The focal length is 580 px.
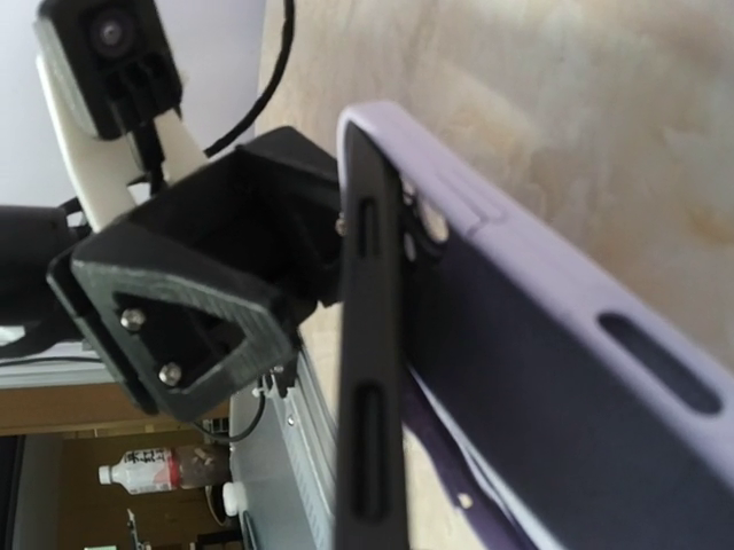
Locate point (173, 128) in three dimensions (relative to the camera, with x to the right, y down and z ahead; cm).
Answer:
(-6.9, -5.4, 20.6)

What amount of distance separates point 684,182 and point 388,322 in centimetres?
9.0

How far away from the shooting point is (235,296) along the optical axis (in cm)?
13.3

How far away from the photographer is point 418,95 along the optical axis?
25.1cm

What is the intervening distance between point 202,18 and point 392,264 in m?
0.592

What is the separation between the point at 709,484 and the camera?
0.067m

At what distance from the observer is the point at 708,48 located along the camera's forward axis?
0.369ft

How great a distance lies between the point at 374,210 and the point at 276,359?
0.184ft

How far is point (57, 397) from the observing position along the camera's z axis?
1.543 m

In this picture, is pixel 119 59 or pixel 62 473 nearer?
pixel 119 59

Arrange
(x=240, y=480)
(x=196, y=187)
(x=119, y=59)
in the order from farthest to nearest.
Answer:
(x=240, y=480) > (x=196, y=187) > (x=119, y=59)

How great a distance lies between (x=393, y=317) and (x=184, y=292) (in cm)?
8.4

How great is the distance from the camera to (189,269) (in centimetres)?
14.3

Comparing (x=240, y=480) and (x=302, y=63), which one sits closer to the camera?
(x=302, y=63)

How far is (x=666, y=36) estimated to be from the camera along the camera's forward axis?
0.123 m

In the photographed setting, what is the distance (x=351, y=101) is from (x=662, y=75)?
0.227 m

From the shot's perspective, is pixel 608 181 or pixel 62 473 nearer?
pixel 608 181

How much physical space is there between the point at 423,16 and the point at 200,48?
432mm

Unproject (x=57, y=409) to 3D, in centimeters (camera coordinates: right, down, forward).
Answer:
(-86.7, 38.4, 153.8)

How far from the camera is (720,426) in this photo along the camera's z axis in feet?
0.209

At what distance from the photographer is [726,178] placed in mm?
112

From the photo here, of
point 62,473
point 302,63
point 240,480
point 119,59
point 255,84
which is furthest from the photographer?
point 62,473

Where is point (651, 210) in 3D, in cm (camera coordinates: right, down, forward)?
(7.1, -1.6, 13.3)
